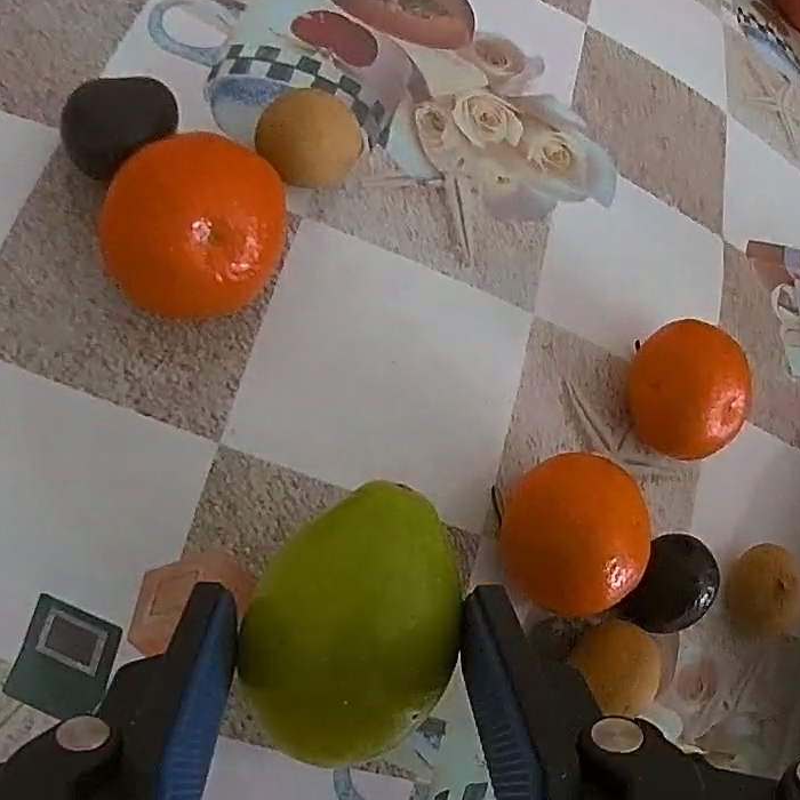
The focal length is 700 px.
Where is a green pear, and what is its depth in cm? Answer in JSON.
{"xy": [350, 636], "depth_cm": 10.7}
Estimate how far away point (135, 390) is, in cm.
15.2
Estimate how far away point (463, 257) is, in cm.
18.2
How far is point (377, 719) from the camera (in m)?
0.109
